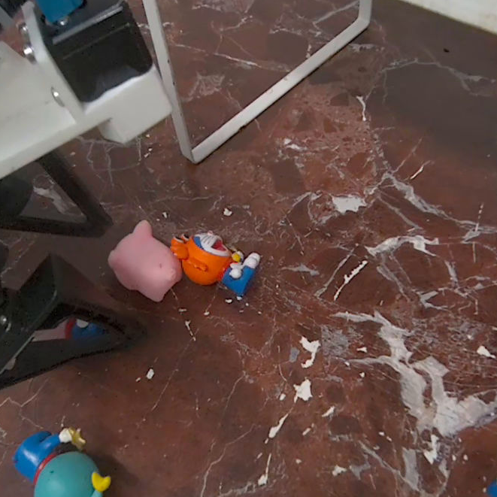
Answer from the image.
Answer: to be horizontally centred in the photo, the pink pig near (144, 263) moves right.
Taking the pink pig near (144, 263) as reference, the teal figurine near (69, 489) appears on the left side in the photo.
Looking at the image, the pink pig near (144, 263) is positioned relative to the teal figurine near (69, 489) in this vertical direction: up.
